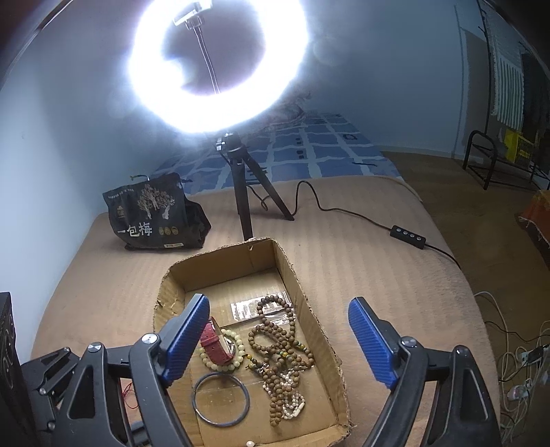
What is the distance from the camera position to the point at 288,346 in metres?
0.225

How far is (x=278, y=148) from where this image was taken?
77.6 cm

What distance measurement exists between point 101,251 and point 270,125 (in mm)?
922

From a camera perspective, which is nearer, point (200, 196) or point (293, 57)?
point (293, 57)

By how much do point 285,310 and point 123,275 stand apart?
350 mm

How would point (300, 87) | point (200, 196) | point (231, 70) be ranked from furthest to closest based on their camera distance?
point (300, 87)
point (200, 196)
point (231, 70)

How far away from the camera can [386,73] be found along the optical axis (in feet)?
3.316

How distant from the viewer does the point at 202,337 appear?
0.194 m

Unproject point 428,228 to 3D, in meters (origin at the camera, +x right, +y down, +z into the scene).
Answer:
(0.304, -0.021, 0.346)

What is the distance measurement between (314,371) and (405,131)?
5.923 feet

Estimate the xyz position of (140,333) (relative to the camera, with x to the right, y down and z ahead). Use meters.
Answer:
(-0.217, 0.150, 0.261)

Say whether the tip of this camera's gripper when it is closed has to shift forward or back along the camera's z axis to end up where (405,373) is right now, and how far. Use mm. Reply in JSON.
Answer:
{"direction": "back", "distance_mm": 77}

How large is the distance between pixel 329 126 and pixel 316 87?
505mm

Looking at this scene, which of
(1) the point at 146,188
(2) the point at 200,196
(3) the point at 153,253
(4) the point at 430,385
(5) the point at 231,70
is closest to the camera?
(4) the point at 430,385

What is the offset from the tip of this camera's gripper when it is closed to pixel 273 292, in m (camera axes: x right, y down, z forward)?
(-0.006, 0.038, 0.160)

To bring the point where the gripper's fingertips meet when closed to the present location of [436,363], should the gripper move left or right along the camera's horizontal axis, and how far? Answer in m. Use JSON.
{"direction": "right", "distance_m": 0.062}

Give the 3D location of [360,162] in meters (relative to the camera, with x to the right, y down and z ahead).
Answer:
(0.266, -0.244, 0.603)

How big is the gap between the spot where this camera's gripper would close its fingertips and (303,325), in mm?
130

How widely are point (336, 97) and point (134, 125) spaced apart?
1287 mm

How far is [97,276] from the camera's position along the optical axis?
0.364m

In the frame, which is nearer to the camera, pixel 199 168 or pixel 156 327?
pixel 156 327

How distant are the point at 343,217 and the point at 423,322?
24.7 cm

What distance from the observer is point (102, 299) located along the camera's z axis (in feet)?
1.036

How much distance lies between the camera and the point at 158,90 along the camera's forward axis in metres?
0.226

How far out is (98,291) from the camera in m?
0.332

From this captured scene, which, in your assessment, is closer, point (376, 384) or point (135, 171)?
point (376, 384)

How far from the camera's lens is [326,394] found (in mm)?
179
